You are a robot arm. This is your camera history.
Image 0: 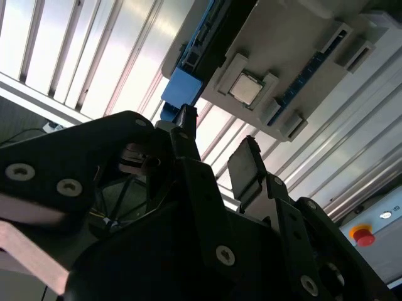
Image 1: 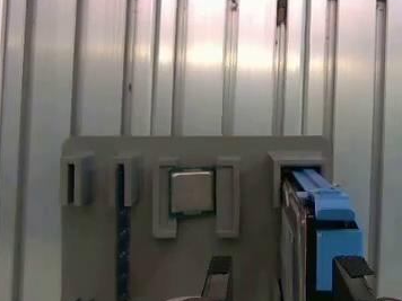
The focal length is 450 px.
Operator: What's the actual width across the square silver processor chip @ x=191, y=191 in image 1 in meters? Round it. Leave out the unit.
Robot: 0.03
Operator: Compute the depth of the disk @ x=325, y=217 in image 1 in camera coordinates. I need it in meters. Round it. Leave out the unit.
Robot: 0.19
